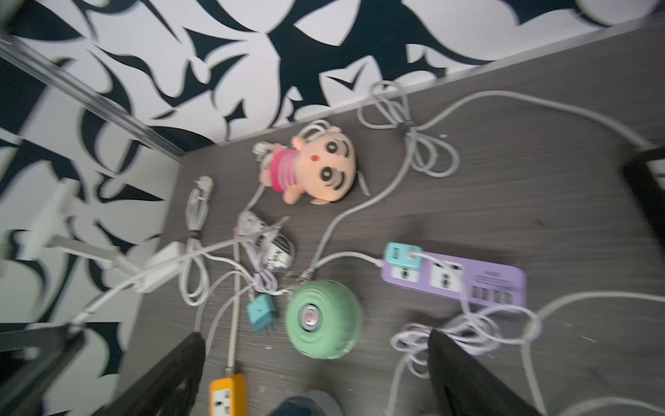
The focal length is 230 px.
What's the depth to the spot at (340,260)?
15.6 inches
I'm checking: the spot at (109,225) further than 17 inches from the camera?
yes
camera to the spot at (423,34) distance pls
15.6 inches
